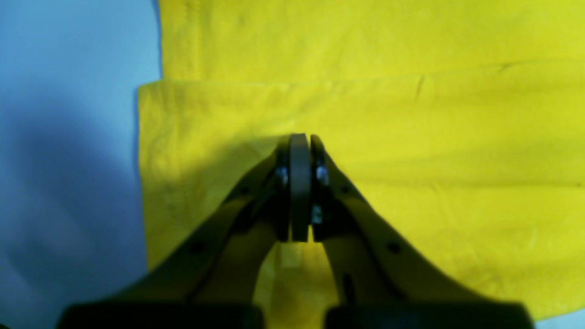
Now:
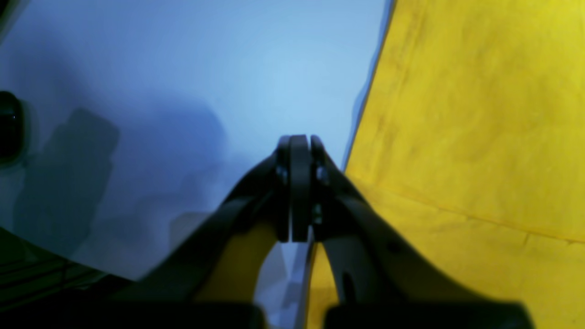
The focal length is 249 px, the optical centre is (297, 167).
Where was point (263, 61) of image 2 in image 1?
out of view
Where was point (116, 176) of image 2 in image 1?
out of view
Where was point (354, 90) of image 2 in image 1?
out of view
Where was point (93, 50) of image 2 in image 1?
out of view
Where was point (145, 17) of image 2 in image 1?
out of view
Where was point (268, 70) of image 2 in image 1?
out of view
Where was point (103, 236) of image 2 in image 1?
out of view
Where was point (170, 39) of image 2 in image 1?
out of view
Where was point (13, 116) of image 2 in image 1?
out of view
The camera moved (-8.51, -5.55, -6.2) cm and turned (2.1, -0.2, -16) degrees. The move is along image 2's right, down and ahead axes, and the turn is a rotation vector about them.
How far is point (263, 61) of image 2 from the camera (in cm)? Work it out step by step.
Same point in image 1: out of view, so can't triangulate
Depth by eye ≈ 19.0 cm
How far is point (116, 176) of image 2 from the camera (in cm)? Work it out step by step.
Same point in image 1: out of view, so can't triangulate
Depth by eye ≈ 20.4 cm
